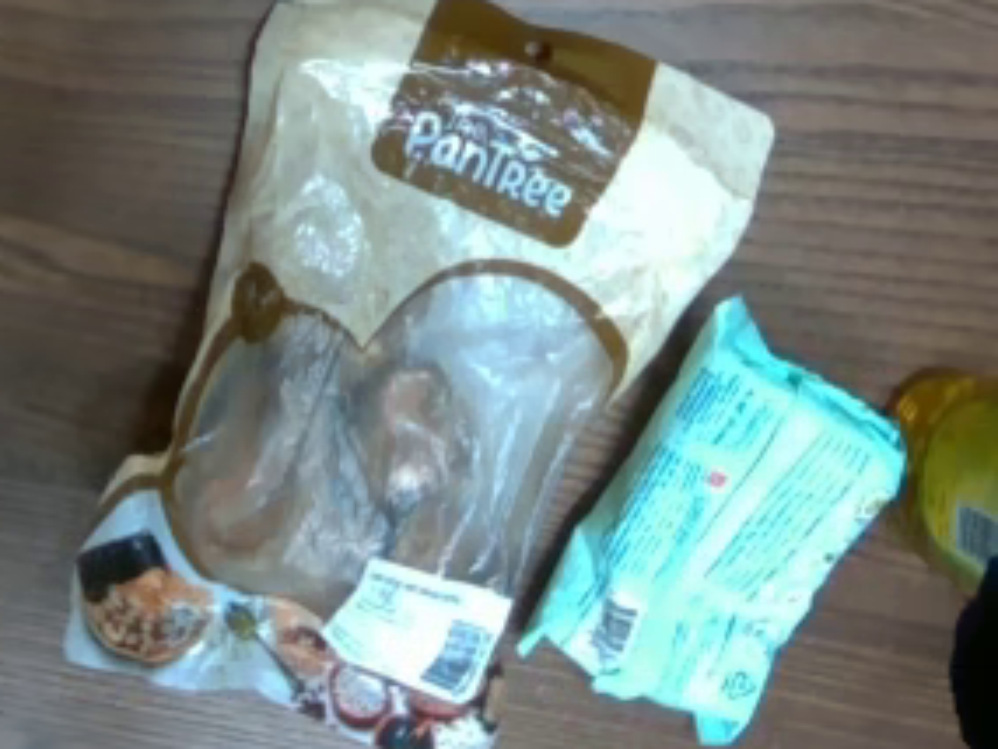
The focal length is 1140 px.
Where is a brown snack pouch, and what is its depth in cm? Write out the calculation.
Pixel: (499, 176)
Endpoints: (269, 696), (544, 29)
Size in the image = sqrt((544 - 269)^2 + (696 - 29)^2) = 721 px
Physical size: about 21.3 cm
Distance from the camera = focal length * physical size / size in the image = 1140 * 21.3 / 721 = 33.7 cm
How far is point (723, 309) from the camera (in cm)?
33.9
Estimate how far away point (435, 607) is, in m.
0.33
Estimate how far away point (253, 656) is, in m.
0.33
